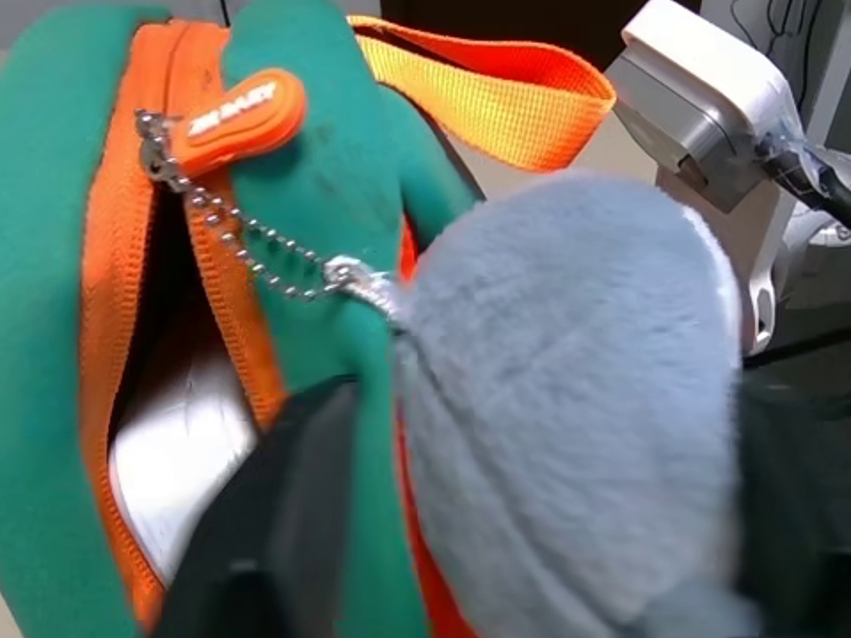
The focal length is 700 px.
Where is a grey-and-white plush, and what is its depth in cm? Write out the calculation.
Pixel: (572, 400)
Edge pixels: (406, 434), (734, 415)
Size in the image = √((734 − 406)² + (434 − 415)²) = 329 px
Real size ≈ 4.8 cm
Distance from the camera = focal length × real size ÷ size in the image = 700 × 4.8 ÷ 329 = 10.2 cm
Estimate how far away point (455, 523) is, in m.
0.104
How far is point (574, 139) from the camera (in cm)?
16.2
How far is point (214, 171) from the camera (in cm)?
11.1
